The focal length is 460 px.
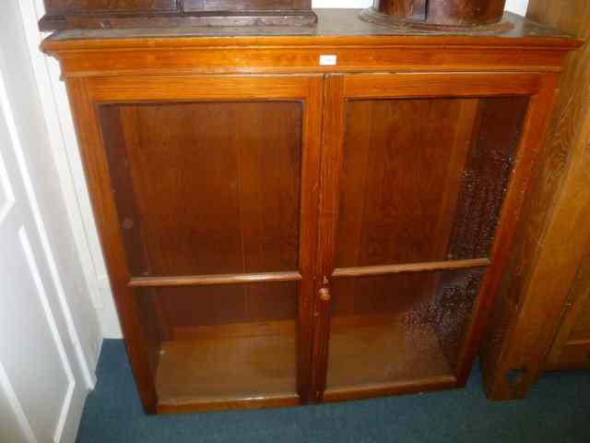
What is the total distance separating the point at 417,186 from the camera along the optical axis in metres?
1.48

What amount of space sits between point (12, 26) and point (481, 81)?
116cm

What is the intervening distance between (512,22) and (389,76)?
0.41m

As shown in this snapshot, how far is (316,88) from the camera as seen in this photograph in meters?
1.02

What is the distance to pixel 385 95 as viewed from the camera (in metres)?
1.04

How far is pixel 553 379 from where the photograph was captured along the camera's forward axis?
1714 mm

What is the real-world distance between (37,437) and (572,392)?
173 centimetres

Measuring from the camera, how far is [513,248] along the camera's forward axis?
1.46 metres

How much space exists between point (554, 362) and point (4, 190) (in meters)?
1.77

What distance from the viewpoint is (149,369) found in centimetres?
145

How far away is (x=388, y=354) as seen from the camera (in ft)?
5.49

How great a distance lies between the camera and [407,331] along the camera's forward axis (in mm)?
1724

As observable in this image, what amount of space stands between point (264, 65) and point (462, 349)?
3.72 feet

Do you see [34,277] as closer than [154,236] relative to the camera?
Yes

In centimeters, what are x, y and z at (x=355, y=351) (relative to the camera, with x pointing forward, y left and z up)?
(169, -22, -47)

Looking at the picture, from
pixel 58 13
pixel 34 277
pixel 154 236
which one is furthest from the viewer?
pixel 154 236

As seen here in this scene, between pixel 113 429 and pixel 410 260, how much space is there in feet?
3.75

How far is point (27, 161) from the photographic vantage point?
1208mm

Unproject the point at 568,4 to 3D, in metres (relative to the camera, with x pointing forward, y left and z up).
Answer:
(1.16, -0.68, 0.54)

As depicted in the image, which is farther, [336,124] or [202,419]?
[202,419]

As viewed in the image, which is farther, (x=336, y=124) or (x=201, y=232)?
(x=201, y=232)

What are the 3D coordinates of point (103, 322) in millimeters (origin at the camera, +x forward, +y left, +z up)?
(1800, 741, -391)

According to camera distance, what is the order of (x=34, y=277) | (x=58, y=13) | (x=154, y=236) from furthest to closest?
(x=154, y=236) → (x=34, y=277) → (x=58, y=13)
